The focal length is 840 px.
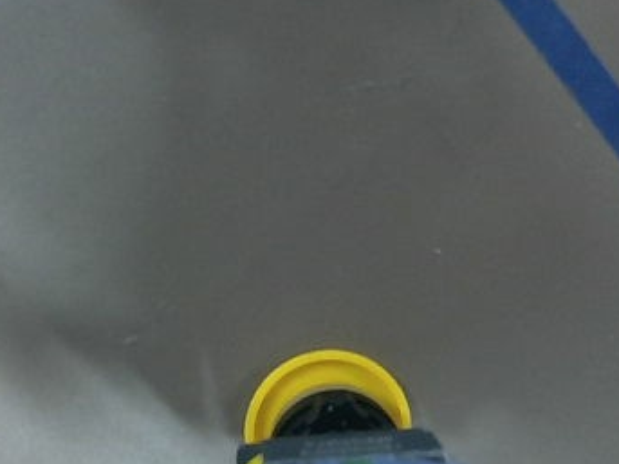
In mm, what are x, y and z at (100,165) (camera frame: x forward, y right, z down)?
(186, -47, -15)

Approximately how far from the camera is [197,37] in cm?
18.5

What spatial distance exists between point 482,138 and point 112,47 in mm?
86

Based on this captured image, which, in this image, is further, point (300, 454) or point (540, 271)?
point (540, 271)

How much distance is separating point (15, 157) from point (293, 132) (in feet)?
0.203

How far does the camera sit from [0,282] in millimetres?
188

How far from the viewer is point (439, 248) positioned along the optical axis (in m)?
0.197

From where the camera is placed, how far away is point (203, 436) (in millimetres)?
198

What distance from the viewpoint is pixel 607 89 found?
0.195 meters

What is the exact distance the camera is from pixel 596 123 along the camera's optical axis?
0.196 meters

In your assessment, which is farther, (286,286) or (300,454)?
(286,286)

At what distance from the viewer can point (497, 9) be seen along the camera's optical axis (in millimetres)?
190

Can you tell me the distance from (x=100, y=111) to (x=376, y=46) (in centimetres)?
6.3

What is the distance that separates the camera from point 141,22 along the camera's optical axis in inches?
7.20

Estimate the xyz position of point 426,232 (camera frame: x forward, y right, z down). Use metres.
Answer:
(0.196, 0.027, 0.000)

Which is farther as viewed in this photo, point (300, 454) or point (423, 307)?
point (423, 307)

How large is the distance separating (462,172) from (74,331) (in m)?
0.097

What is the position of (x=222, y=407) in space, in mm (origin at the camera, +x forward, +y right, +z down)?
(197, -21, 41)

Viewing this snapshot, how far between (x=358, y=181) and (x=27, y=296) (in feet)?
0.261

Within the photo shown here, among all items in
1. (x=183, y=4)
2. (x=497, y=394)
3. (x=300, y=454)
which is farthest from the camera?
(x=497, y=394)

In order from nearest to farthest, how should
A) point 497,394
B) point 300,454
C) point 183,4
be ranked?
point 300,454, point 183,4, point 497,394

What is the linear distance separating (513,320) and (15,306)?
0.382ft

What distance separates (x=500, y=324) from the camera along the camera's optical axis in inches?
7.92
